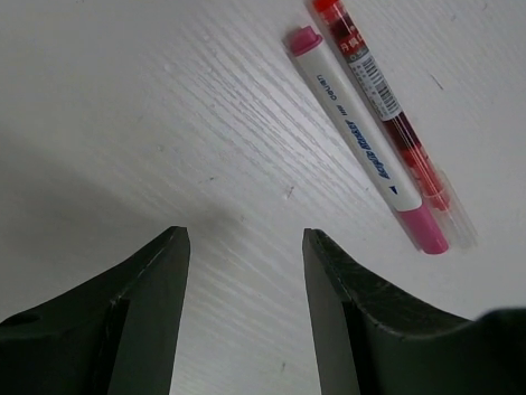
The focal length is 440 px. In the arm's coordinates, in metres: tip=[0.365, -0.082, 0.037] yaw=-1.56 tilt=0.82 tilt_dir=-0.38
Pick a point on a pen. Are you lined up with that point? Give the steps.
Pen: pixel (341, 103)
Where the gripper would land if lowered vertically: (221, 220)
Gap right in the image ≈ 0.048 m
Gap up in the image ≈ 0.045 m
Image right, in the arm's axes = (cos(yaw), sin(yaw)) = (cos(-1.56), sin(-1.56)) = (0.011, -1.000)
Image up, in the arm's axes = (-sin(yaw), cos(yaw)) = (1.000, 0.011)
Move = gap right · image right + gap up · image up = 0.048 · (0.011, -1.000) + 0.045 · (1.000, 0.011) = (0.046, -0.048) m
Goal = tip + move = (0.365, -0.082) + (0.046, -0.048) = (0.411, -0.130) m
Length of the move = √(0.046² + (-0.048)²) = 0.066 m
Lined up (within 0.02 m)? 0.066 ≥ 0.02, so no
